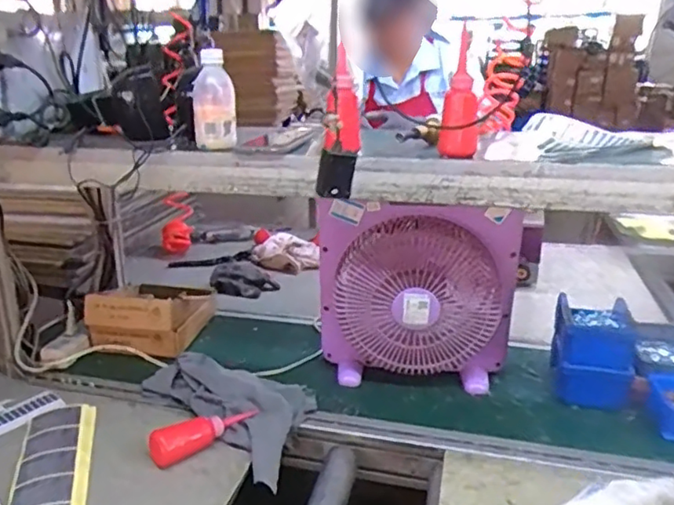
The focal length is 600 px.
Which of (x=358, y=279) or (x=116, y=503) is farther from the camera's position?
(x=358, y=279)

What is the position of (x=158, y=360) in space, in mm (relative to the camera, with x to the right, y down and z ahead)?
(-321, 194, 1066)

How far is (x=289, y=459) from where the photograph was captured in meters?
0.892

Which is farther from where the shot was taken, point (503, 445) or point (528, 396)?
point (528, 396)

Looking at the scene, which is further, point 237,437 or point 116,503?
point 237,437

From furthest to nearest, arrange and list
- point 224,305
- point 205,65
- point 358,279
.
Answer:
1. point 224,305
2. point 358,279
3. point 205,65

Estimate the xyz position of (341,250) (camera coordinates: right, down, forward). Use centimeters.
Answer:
(0.7, -0.3, 96.5)

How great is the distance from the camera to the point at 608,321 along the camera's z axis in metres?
1.004

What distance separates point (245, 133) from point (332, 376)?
425mm

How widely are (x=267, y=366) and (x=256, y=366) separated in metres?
0.021

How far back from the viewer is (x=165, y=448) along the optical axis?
0.781 m

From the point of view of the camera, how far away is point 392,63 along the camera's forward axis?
64.96 inches

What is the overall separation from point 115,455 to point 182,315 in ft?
0.995

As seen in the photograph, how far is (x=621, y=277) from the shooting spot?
1.517 m

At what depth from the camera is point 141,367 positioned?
1051mm

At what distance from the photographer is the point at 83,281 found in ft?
4.018

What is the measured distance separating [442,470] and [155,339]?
21.31 inches

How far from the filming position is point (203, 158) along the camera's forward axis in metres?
0.853

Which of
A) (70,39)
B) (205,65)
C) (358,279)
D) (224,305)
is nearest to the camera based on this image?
(205,65)

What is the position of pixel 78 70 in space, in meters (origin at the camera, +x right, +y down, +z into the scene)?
(-0.493, -0.347, 1.124)

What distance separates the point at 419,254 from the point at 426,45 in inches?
39.00

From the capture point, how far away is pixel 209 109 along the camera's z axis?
0.844 meters

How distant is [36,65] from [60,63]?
40mm
